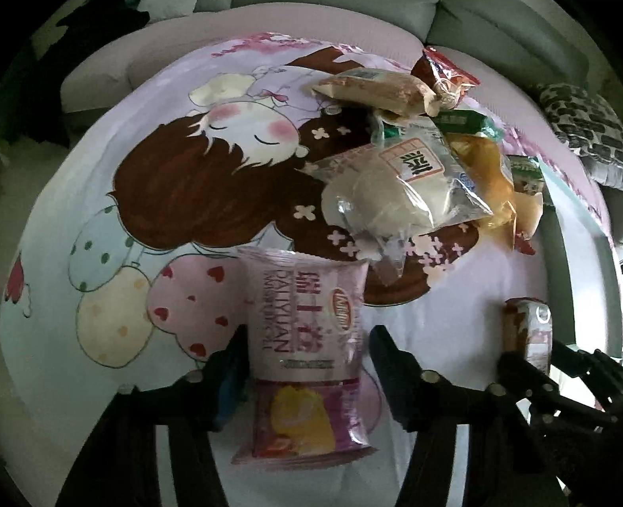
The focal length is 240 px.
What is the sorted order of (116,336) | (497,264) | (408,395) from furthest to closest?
(497,264)
(116,336)
(408,395)

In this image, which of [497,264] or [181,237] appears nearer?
[181,237]

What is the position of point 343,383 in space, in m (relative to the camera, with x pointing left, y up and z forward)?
(-0.013, -0.050, 0.083)

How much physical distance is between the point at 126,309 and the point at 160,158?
110 mm

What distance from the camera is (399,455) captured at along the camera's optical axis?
9.4 cm

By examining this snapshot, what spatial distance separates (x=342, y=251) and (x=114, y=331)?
14.2 centimetres

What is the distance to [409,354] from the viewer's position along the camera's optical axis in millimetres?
89

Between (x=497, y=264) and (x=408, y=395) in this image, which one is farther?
(x=497, y=264)

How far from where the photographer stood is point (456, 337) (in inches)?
4.93

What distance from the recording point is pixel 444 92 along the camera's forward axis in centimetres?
16.4

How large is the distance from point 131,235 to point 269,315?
105 mm

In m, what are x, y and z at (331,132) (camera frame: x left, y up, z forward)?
(-0.016, 0.097, 0.178)

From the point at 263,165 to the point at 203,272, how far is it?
8.1 centimetres

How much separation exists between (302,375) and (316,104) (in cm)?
20.5

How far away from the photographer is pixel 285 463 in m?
0.069

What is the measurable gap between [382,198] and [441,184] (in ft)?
0.112

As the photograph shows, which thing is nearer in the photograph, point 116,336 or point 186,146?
point 116,336

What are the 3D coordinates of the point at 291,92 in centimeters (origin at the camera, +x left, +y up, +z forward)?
(1.8, 14.7, 18.7)

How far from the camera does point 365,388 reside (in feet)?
0.361

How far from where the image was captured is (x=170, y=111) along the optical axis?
16.8 cm

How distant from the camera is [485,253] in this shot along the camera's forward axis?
0.152 m

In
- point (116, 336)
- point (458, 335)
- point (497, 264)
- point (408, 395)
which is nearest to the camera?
point (408, 395)

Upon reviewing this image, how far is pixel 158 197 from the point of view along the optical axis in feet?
0.435
